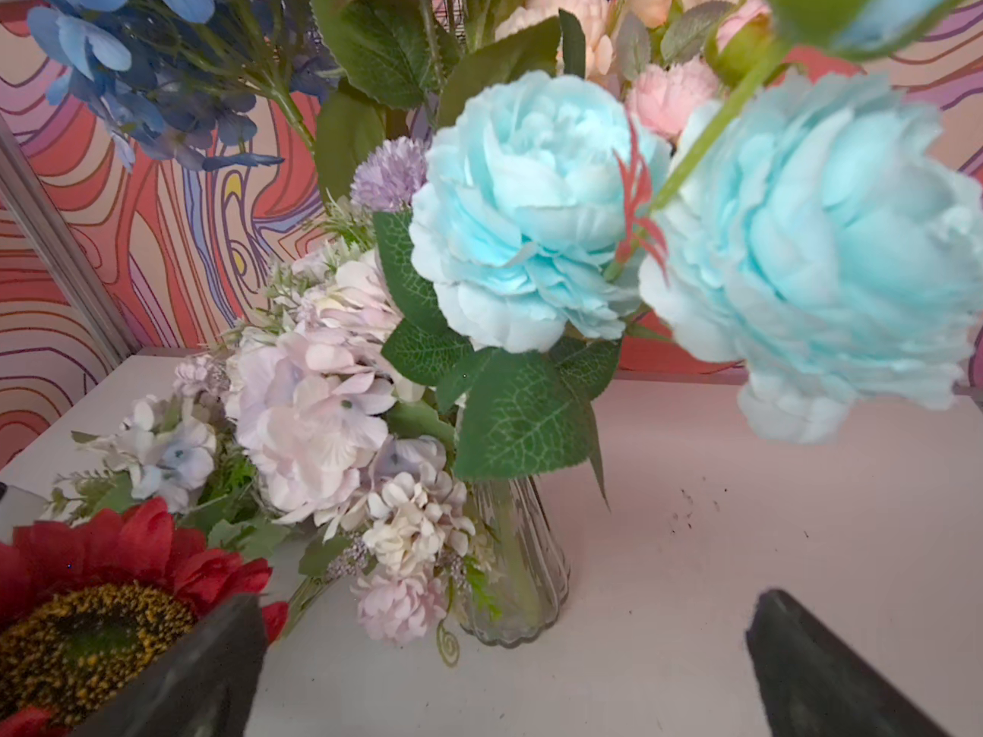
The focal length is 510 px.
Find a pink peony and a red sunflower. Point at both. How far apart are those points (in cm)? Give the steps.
Pink peony: pixel (401, 603), depth ≈ 19.1 cm
Red sunflower: pixel (16, 641), depth ≈ 14.2 cm
Gap across the image ≈ 9.8 cm
Depth gap = 19.1 - 14.2 = 4.9 cm
Distance = sqrt(gap across the image^2 + depth gap^2) = sqrt(9.8^2 + 4.9^2) = 11.0 cm
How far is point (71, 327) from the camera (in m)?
0.760
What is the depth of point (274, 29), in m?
0.255
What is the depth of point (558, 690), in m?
0.375
